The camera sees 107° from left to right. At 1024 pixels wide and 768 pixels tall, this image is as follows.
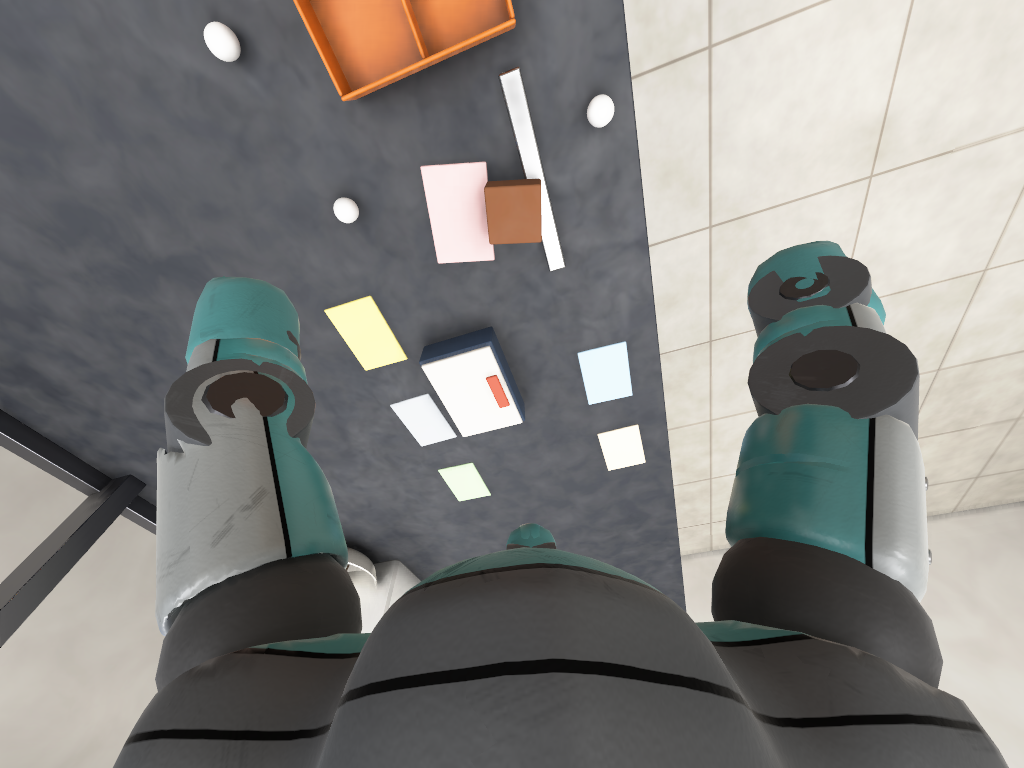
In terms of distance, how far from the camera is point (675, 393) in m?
1.630

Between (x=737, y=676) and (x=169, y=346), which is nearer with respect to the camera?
(x=737, y=676)

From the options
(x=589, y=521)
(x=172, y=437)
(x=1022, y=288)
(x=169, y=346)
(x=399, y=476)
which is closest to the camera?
(x=172, y=437)

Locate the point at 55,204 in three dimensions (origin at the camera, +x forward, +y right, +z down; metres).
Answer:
(0.359, -0.434, -0.171)

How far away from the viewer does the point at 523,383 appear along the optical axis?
50.1 centimetres

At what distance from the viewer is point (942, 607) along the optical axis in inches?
76.25

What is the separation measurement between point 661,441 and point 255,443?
1.909 feet

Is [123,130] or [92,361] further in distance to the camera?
[92,361]

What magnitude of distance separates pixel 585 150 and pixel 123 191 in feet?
1.409

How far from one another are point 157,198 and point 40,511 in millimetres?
1996

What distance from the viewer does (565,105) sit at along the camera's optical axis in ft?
1.036

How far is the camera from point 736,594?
5.3 centimetres

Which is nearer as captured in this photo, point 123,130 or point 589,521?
point 123,130

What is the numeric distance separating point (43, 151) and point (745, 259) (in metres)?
1.530

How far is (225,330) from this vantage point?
0.265 feet

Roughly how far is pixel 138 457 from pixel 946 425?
112.84 inches

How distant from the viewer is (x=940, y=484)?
2.052m

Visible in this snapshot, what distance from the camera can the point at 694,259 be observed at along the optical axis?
1.264m

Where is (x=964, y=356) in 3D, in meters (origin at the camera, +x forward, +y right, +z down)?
(1.522, 1.822, -0.111)

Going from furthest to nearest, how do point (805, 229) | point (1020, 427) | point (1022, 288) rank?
point (1020, 427) > point (1022, 288) > point (805, 229)

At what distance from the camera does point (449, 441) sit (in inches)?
22.40

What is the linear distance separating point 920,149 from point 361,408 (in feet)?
5.346

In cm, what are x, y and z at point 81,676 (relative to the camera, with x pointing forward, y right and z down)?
(147.1, -167.5, 113.8)
